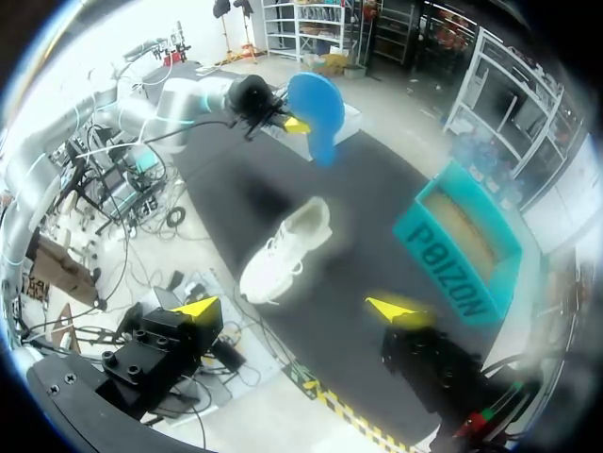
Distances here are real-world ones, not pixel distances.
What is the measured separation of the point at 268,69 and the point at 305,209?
13.236 feet

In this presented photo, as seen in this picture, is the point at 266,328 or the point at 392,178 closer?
the point at 392,178

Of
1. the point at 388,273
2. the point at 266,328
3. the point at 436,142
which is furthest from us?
the point at 436,142

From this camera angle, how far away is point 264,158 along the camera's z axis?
663 millimetres

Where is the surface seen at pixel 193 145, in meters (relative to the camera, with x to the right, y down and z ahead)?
(-0.445, -0.363, 0.737)

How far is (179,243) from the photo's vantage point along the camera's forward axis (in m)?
1.363

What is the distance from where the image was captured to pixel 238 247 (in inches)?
20.45

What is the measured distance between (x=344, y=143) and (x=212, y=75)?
141.5 cm

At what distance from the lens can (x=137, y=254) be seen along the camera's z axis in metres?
1.331

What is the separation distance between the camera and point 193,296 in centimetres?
104.0

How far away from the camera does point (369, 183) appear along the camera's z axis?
1.961 ft

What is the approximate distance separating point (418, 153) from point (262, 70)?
129.02 inches

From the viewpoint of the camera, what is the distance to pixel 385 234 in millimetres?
518

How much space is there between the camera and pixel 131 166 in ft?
5.139

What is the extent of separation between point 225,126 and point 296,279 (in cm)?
72.8

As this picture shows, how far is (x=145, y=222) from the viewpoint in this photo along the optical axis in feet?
4.800

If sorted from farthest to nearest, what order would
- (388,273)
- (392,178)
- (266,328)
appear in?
(266,328), (392,178), (388,273)

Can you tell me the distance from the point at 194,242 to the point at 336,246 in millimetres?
1216

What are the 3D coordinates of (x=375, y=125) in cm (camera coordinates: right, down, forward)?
(96.9, -124.0, 203.5)

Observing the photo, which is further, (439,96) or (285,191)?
(439,96)

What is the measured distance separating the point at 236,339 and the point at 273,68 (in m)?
4.315

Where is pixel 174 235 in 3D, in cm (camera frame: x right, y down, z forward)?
(-96.9, 5.4, 139.4)

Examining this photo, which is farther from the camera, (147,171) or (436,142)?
(436,142)
